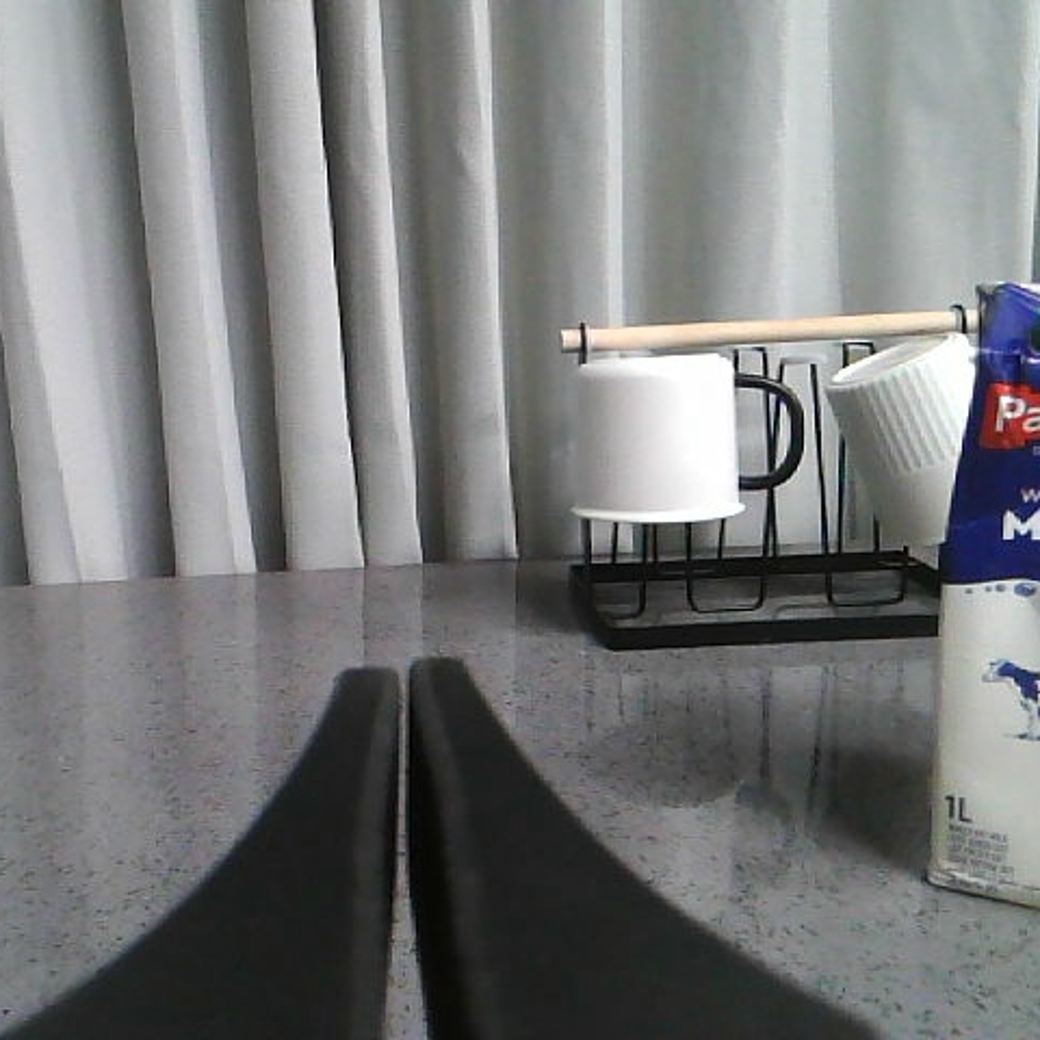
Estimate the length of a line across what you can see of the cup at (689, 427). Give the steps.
Actual span ≈ 8.8 cm
Edges: (689, 356), (689, 521)
Span in the image = 521 - 356 = 165 px
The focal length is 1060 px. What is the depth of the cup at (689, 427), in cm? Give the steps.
Distance = focal length × actual span / span in the image = 1060 × 8.8 / 165 = 56.5 cm
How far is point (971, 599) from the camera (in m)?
0.346
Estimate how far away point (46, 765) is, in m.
0.488
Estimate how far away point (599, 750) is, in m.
0.479
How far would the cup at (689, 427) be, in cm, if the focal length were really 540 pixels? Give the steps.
Distance = focal length × actual span / span in the image = 540 × 8.8 / 165 = 28.8 cm
